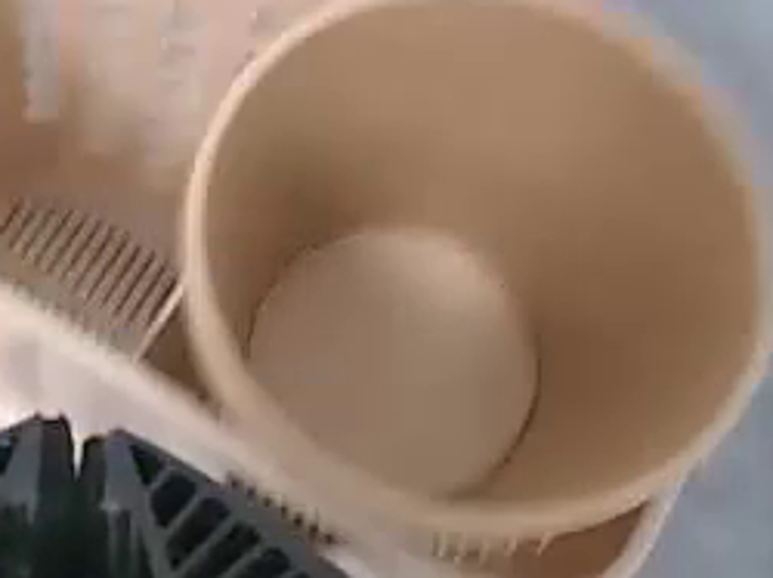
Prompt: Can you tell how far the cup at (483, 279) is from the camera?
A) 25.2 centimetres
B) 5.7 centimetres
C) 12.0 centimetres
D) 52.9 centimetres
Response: A

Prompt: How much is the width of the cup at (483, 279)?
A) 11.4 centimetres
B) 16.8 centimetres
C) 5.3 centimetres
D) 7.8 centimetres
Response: D

